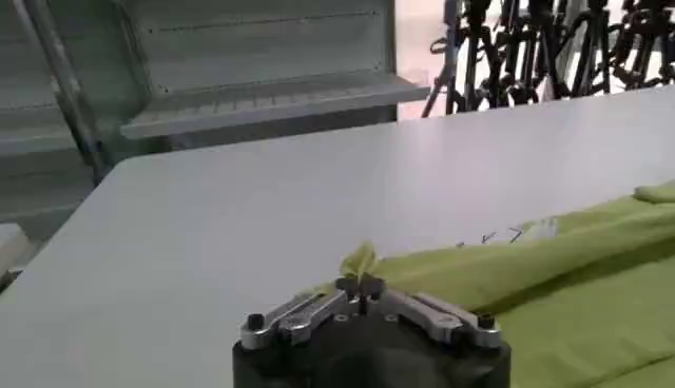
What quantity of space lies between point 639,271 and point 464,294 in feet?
0.443

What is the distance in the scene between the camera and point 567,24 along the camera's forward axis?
1.445 metres

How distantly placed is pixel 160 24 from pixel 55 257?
3.591ft

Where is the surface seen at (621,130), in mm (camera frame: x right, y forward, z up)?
(413, 503, 99)

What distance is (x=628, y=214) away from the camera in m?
0.303

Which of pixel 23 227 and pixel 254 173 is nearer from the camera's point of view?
pixel 254 173

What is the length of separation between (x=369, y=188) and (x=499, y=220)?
14.0cm

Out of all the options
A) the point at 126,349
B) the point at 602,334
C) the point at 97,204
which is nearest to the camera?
the point at 602,334

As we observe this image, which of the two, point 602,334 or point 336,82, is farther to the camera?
point 336,82

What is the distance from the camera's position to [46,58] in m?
0.736

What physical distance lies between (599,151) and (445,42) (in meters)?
1.054

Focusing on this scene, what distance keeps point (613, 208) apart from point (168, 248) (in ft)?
1.337

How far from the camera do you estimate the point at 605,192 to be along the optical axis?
0.352 m

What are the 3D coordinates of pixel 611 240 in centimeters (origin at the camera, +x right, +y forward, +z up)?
(19.9, 25.1, -3.1)

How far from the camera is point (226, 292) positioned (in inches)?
10.32

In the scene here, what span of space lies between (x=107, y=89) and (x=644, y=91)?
53.10 inches

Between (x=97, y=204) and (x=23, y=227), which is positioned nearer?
(x=97, y=204)

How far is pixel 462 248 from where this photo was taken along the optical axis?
26.3 centimetres

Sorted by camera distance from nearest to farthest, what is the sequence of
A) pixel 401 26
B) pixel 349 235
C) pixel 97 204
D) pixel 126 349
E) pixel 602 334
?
pixel 602 334 → pixel 126 349 → pixel 349 235 → pixel 97 204 → pixel 401 26

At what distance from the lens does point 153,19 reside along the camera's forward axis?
3.726 ft

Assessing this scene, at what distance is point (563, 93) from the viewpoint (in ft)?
4.963

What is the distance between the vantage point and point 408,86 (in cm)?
110.6

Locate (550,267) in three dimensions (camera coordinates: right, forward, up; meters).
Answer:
(0.146, 0.238, -0.047)
